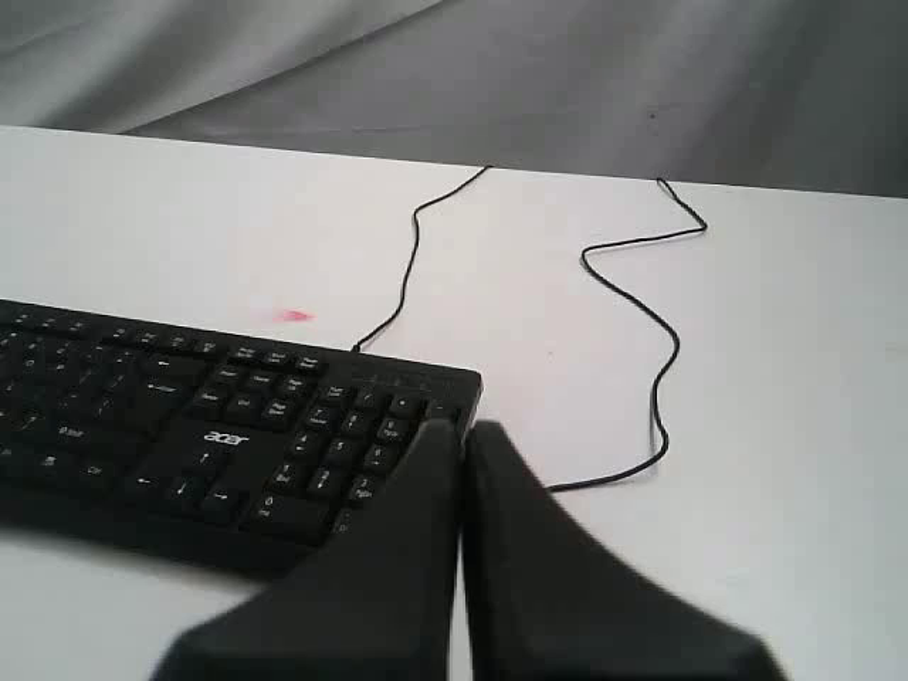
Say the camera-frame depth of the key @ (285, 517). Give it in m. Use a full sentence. From where the picture was taken, the key @ (285, 517) is about 0.295 m away.
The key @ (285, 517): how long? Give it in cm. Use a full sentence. In the real world, the longest dimension of the key @ (285, 517) is about 3.2 cm.
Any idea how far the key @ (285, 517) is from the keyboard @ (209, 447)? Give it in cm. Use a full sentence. The direct distance between the key @ (285, 517) and the keyboard @ (209, 447) works out to 5.8 cm.
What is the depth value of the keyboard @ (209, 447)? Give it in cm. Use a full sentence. From where the picture was taken, the keyboard @ (209, 447) is about 32.6 cm away.
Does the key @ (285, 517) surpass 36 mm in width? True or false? False.
